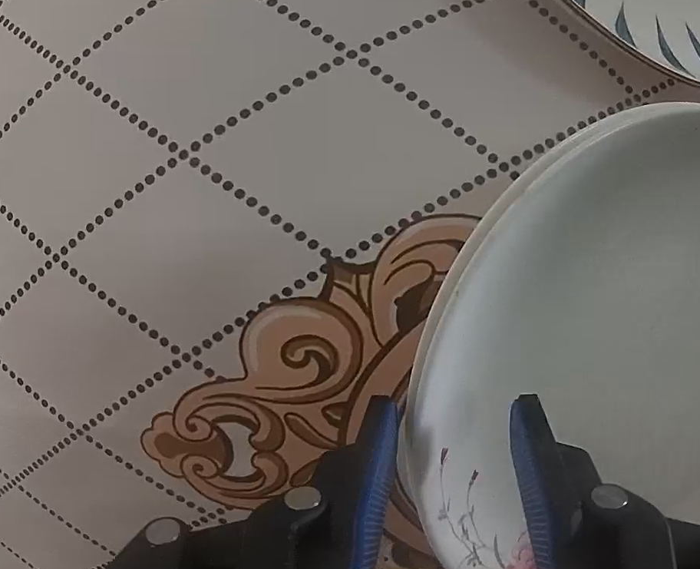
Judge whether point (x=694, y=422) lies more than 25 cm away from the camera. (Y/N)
N
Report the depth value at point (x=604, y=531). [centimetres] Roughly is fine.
Approx. 6 cm
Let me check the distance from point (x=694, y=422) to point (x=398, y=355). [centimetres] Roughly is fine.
Approx. 13 cm
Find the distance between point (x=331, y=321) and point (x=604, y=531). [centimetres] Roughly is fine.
Approx. 11 cm
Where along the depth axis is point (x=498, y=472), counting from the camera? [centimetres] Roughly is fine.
Approx. 14 cm
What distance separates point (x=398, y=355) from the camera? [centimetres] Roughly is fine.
Approx. 16 cm
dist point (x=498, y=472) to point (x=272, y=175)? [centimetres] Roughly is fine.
Approx. 12 cm
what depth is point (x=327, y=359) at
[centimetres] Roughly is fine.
Approx. 16 cm
